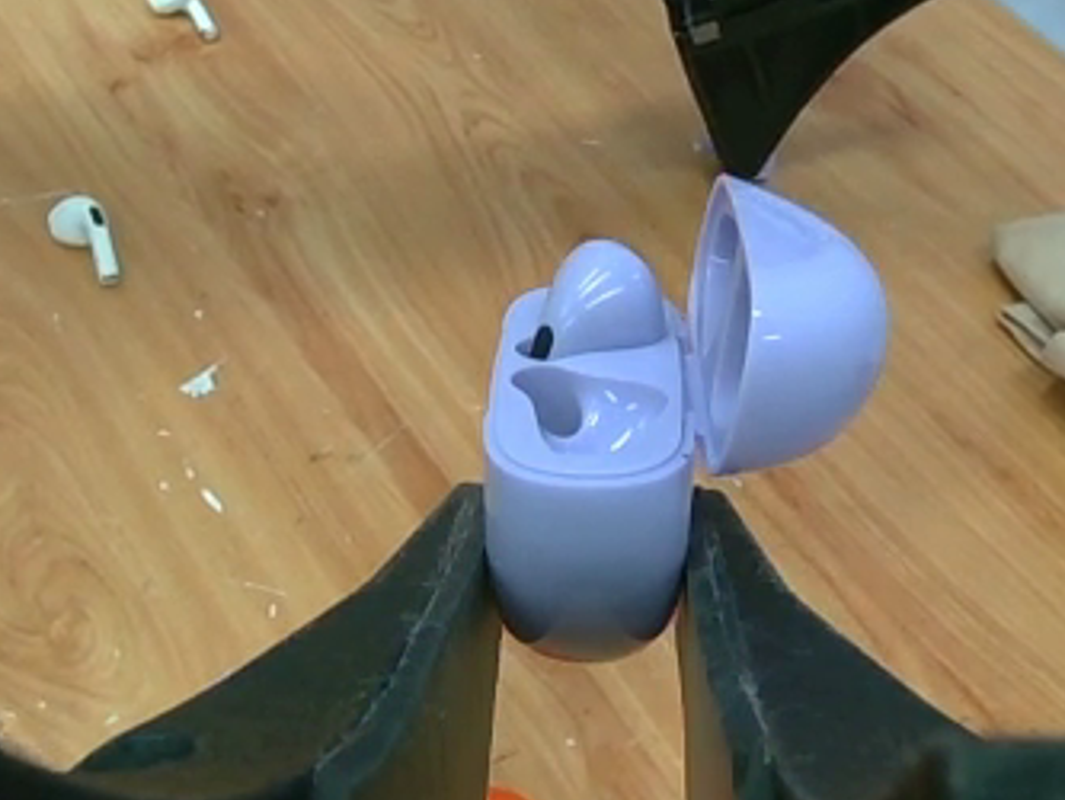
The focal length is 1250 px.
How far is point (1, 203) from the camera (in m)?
0.388
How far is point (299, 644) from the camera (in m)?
0.096
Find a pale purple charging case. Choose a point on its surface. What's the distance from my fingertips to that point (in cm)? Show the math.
Where the fingertips would meet: pixel (592, 520), depth ~ 14.9 cm
Pale purple charging case: pixel (765, 366), depth ~ 11.4 cm
Ahead = object depth - fingertip depth = 11.4 - 14.9 = -3.5 cm
Right of the fingertips ~ 1.7 cm
Down from the fingertips ~ -1.9 cm
Distance = sqrt(ahead**2 + right**2 + down**2) = sqrt((-3.5)**2 + 1.7**2 + (-1.9)**2) = 4.3 cm
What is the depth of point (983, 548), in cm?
39.4
